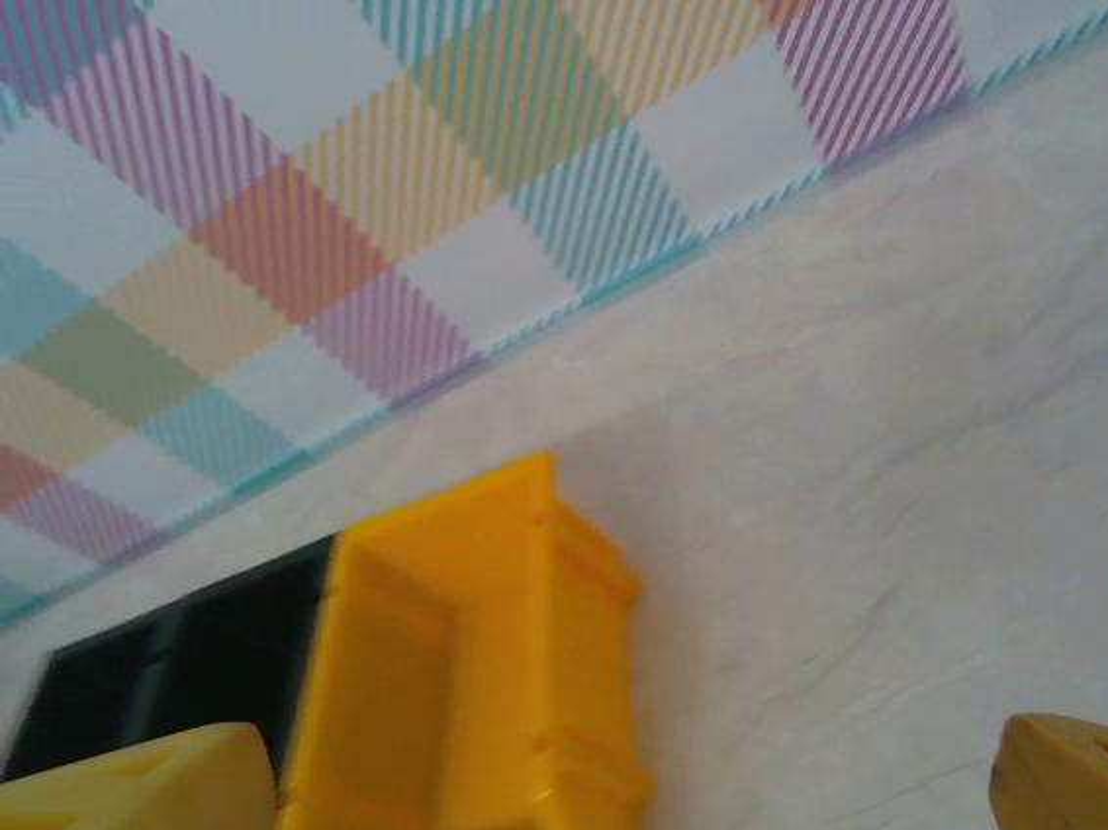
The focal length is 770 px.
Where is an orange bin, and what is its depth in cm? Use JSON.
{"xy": [466, 783], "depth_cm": 34.4}
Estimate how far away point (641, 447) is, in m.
0.406
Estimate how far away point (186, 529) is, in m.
0.638
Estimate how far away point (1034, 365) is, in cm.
31.7
